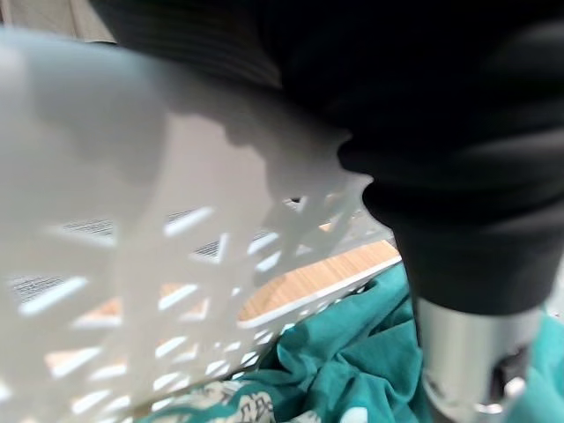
Q: How much more distant from the viewpoint is the surface at (360, 234) than the surface at (472, 306)?
1: 6.3 centimeters
2: 4.1 centimeters
3: 9.7 centimeters
A: 1
Q: Camera-wise, the surface at (115, 300) or the surface at (245, 267), which is closer?
1: the surface at (245, 267)
2: the surface at (115, 300)
A: 2
Q: What distance is the surface at (294, 211) from the camera at?
1: 3.3 centimeters
2: 8.4 centimeters
3: 5.3 centimeters
A: 2
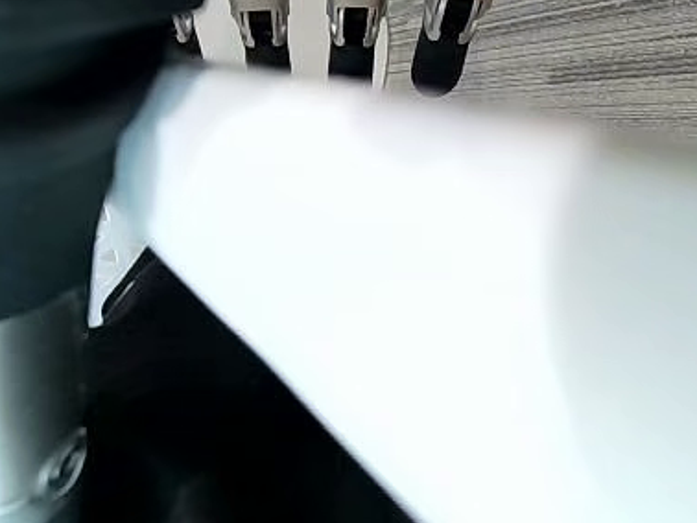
Q: How much more distant from the viewpoint is the surface at (533, 19) than the surface at (520, 365)?
1: 113.2 centimeters
2: 62.4 centimeters
A: 2
Q: Camera-wise, the surface at (82, 54) or the surface at (624, 105), which is closer?
1: the surface at (624, 105)
2: the surface at (82, 54)
A: 2
Q: What distance is the surface at (574, 168) from the camera at?
1: 4.2 centimeters
2: 6.9 centimeters
A: 2
